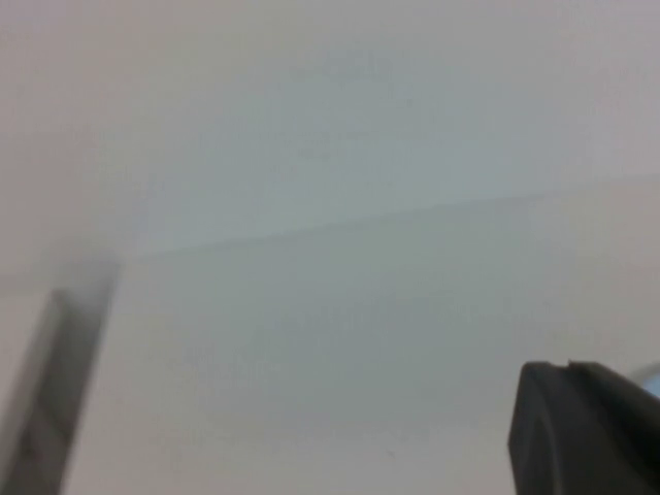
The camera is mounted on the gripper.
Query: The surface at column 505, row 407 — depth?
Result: Its depth is about 44.8 centimetres.
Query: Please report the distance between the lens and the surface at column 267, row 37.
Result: The depth is 51.7 centimetres.
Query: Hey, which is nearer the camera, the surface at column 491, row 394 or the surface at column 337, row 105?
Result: I'd say the surface at column 491, row 394.
